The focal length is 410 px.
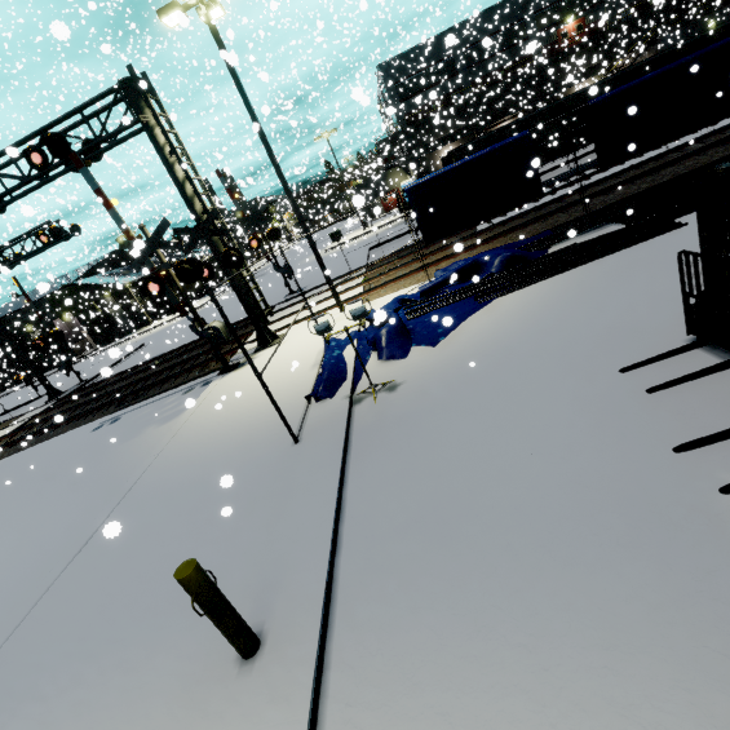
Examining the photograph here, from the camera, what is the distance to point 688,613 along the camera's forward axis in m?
2.91

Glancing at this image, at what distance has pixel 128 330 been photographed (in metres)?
55.2

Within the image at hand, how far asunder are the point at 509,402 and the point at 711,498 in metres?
2.76

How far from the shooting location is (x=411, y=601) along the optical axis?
3.88 m

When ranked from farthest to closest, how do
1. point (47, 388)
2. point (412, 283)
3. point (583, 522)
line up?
point (47, 388), point (412, 283), point (583, 522)

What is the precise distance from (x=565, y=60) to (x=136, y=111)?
169ft

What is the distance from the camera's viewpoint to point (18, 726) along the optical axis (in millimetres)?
4304

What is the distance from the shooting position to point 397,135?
4661cm

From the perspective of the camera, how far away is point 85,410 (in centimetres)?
1830

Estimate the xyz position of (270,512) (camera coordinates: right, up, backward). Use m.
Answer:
(-1.34, -2.10, -5.86)

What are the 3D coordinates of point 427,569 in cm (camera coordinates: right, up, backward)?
(63, -206, -413)

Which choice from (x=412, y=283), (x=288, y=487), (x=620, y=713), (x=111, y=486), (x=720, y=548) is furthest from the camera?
(x=412, y=283)

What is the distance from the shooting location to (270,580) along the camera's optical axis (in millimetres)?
4663

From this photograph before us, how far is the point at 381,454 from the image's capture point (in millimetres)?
6286

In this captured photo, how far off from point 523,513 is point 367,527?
1.85 m

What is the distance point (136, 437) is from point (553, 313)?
12.2m

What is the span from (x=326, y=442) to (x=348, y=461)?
69cm

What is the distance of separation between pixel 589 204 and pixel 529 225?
6.56 feet

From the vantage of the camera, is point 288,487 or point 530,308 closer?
point 288,487

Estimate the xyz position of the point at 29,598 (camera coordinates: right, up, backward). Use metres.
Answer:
(-5.22, -3.64, -6.40)

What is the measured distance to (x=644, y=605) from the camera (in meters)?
3.07

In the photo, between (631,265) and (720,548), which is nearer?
(720,548)

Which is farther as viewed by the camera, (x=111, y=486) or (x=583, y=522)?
(x=111, y=486)
